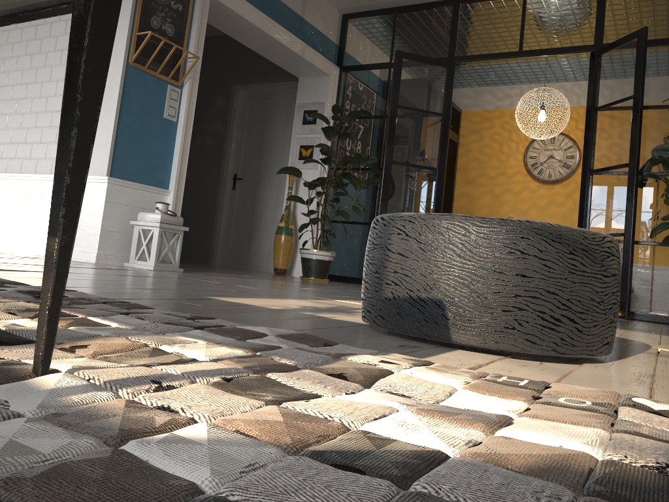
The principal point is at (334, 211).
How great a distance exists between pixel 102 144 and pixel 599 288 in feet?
11.4

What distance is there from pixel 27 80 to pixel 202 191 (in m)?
3.03

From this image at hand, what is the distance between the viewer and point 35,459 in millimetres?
395

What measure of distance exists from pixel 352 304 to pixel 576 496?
2.23 metres

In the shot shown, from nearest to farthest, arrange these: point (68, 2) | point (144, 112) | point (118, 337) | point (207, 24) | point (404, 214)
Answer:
point (68, 2)
point (118, 337)
point (404, 214)
point (144, 112)
point (207, 24)

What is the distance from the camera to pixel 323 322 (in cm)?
173

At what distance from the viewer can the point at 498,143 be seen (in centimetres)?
819

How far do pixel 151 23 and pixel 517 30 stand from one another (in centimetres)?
338

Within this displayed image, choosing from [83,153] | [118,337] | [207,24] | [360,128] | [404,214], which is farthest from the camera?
[207,24]

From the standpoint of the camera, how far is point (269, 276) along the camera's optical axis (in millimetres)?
5227

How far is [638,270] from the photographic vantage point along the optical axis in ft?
15.6

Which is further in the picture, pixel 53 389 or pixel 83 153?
pixel 83 153

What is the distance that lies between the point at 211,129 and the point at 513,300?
6.54m

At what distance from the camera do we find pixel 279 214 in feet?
22.6

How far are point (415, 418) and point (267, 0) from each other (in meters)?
5.27

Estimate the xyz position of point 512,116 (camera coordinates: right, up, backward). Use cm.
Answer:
(251, 134, -814)

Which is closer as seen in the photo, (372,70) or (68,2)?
(68,2)

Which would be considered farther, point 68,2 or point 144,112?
point 144,112

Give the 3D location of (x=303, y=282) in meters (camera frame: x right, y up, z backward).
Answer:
(-0.26, -0.59, -4.83)

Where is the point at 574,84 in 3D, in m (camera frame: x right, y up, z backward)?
(3.23, 1.71, -7.78)

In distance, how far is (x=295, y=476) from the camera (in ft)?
1.40

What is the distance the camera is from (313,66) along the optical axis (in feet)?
20.1

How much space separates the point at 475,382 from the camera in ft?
2.91
